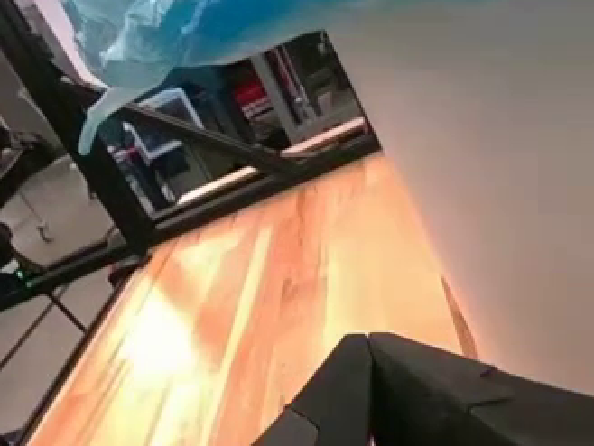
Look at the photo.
1. When you look at this photo, can you tell me which of the two, the spot at pixel (416, 421) or the spot at pixel (37, 58), is positioned farther away from the camera that took it?
spot at pixel (37, 58)
2. delta depth the spot at pixel (204, 172) vs the spot at pixel (143, 372) in millimetres? Roughly is fine. Leave out the unit.
2398
3. Can you see whether the spot at pixel (132, 371) or the spot at pixel (226, 390) is farther from the camera?
spot at pixel (132, 371)
4. Depth reading at the spot at pixel (271, 262) in millimetres? Roughly is fine. Leave out the unit.
576
5. dist the spot at pixel (416, 421) to the spot at pixel (132, 371) in millimetres? Roughly is fine. Leave out the unit.
474
6. What is the distance between the spot at pixel (204, 172) and the spot at pixel (37, 58), measured point to point in millimetres? Roughly is fine. Leave out the unit.
2198
